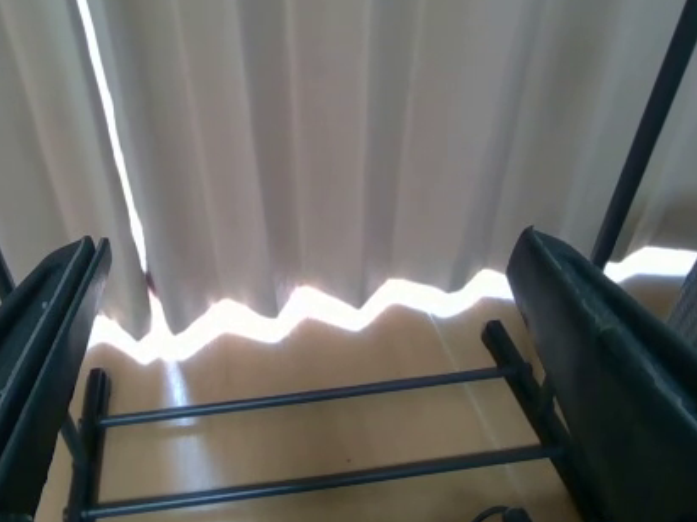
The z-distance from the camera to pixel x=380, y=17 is 78.0 centimeters.
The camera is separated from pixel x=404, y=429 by 91.0 centimeters.
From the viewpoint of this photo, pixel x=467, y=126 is 92.5 centimeters away.
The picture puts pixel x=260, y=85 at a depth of 79.4 centimeters.
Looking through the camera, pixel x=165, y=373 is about 97.1 centimeters away.
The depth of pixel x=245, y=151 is 84.5 centimeters.
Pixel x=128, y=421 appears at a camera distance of 87.2 centimeters.
